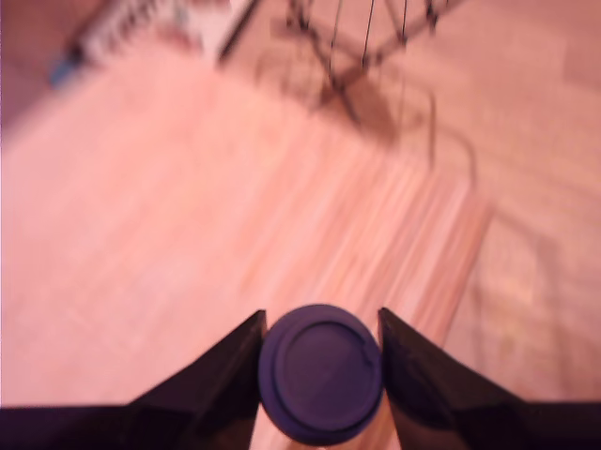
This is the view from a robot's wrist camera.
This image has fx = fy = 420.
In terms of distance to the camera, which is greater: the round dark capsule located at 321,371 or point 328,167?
Point 328,167.

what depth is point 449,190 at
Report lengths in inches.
10.2 in.

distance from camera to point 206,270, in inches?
8.7 in.

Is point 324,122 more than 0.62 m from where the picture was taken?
No.

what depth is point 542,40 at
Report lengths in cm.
147.0 cm.

